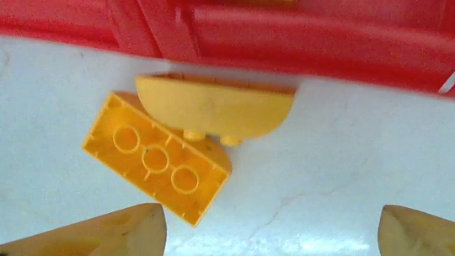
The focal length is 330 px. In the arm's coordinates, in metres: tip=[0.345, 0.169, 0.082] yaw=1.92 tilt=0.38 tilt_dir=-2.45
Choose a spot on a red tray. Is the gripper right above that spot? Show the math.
Red tray: pixel (337, 44)
Going straight down, the gripper lands at: (290, 157)
Error right in the image ~ 0.018 m
Error up in the image ~ 0.051 m
Image right, in the arm's axes = (cos(yaw), sin(yaw)) = (cos(1.92), sin(1.92)) = (-0.342, 0.940)
Image up, in the arm's axes = (-sin(yaw), cos(yaw)) = (-0.940, -0.342)
Move = error right * image right + error up * image up = 0.018 * (-0.342, 0.940) + 0.051 * (-0.940, -0.342) = (-0.054, -0.001) m
Goal = tip + move = (0.345, 0.169) + (-0.054, -0.001) = (0.291, 0.168) m
Distance to move = sqrt((-0.054)**2 + (-0.001)**2) = 0.054 m
Lined up (within 0.02 m)? 0.054 >= 0.02, so no
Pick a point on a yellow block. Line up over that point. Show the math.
Yellow block: pixel (156, 157)
Going straight down, the gripper lands at: (290, 157)
Error right in the image ~ -0.058 m
Error up in the image ~ 0.003 m
Image right, in the arm's axes = (cos(yaw), sin(yaw)) = (cos(1.92), sin(1.92)) = (-0.342, 0.940)
Image up, in the arm's axes = (-sin(yaw), cos(yaw)) = (-0.940, -0.342)
Move = error right * image right + error up * image up = -0.058 * (-0.342, 0.940) + 0.003 * (-0.940, -0.342) = (0.017, -0.056) m
Goal = tip + move = (0.345, 0.169) + (0.017, -0.056) = (0.362, 0.113) m
Distance to move = sqrt(0.017**2 + (-0.056)**2) = 0.059 m
Lined up to begin with (within 0.02 m)? 0.059 >= 0.02, so no
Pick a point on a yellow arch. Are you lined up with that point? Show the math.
Yellow arch: pixel (215, 105)
Going straight down, the gripper lands at: (290, 157)
Error right in the image ~ -0.027 m
Error up in the image ~ 0.029 m
Image right, in the arm's axes = (cos(yaw), sin(yaw)) = (cos(1.92), sin(1.92)) = (-0.342, 0.940)
Image up, in the arm's axes = (-sin(yaw), cos(yaw)) = (-0.940, -0.342)
Move = error right * image right + error up * image up = -0.027 * (-0.342, 0.940) + 0.029 * (-0.940, -0.342) = (-0.018, -0.035) m
Goal = tip + move = (0.345, 0.169) + (-0.018, -0.035) = (0.327, 0.134) m
Distance to move = sqrt((-0.018)**2 + (-0.035)**2) = 0.039 m
Lined up (within 0.02 m)? 0.039 >= 0.02, so no
